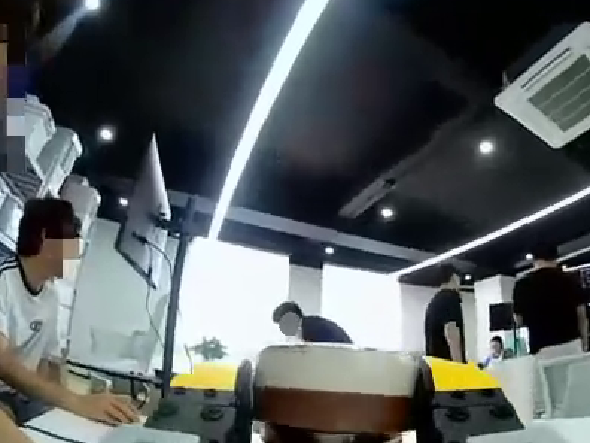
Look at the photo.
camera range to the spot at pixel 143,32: 1.92 m
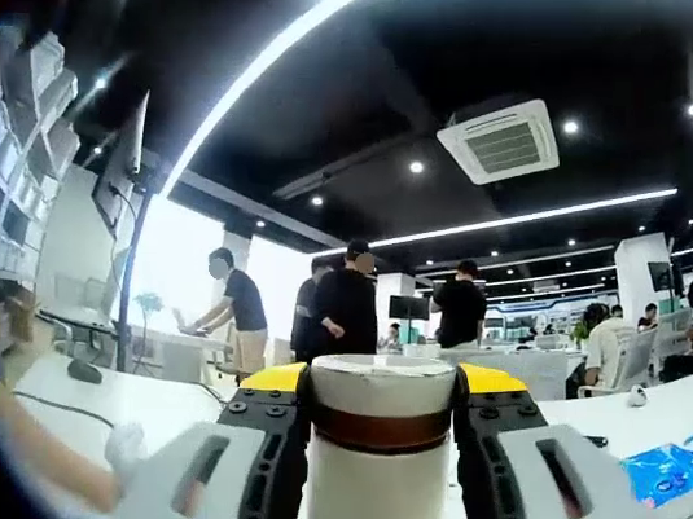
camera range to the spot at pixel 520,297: 5.21 m
